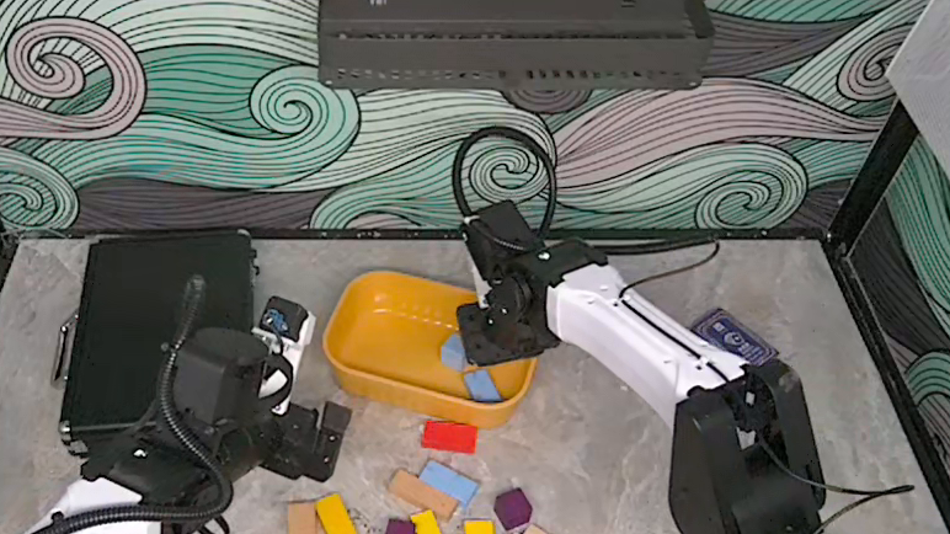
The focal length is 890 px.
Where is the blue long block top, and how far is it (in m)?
(449, 480), 0.983 m
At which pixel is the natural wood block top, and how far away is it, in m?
(407, 485), 0.982 m
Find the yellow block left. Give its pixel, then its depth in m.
(334, 511), 0.960 m
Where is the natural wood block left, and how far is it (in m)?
(304, 523), 0.934 m
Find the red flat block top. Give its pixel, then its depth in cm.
(438, 437), 102.7 cm
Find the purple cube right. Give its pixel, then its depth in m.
(512, 508), 0.951 m
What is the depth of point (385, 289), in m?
1.090
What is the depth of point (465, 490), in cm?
97.9
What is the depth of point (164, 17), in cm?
103.8
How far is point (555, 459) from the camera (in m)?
1.017
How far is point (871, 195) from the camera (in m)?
1.203
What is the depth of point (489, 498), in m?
0.970
